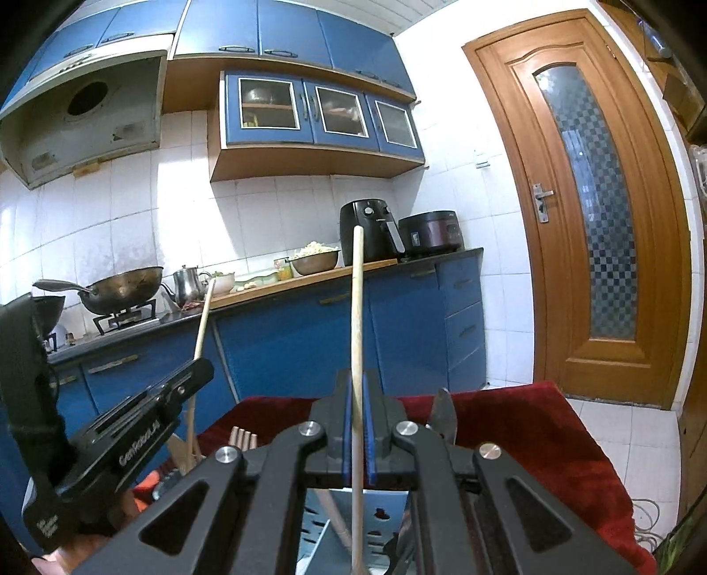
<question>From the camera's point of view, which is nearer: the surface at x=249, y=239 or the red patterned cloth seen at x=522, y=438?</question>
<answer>I'd say the red patterned cloth seen at x=522, y=438.</answer>
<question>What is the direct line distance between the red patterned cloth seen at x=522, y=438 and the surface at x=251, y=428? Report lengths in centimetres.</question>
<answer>Just about 39.6 cm.</answer>
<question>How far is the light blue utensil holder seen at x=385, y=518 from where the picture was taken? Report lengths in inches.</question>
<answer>Estimated at 5.1 in.</answer>
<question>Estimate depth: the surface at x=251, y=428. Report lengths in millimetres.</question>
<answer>It's roughly 393 mm from the lens.</answer>
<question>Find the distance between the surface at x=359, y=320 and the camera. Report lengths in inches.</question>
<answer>I'd estimate 5.1 in.</answer>
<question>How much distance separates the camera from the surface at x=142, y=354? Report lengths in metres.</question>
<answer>Somewhere near 0.472 m.</answer>
